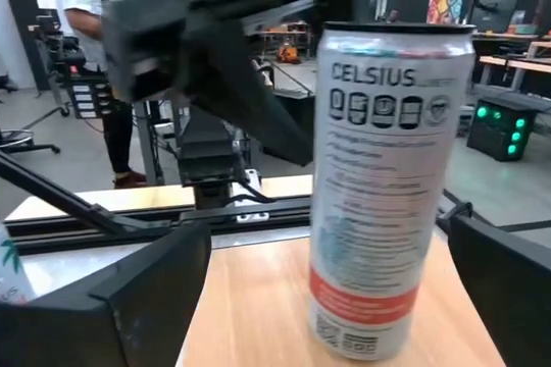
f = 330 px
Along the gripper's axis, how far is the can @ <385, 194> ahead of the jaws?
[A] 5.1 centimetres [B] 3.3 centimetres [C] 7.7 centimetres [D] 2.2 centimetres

D

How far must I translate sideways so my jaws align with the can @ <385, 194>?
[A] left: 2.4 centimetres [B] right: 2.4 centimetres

B

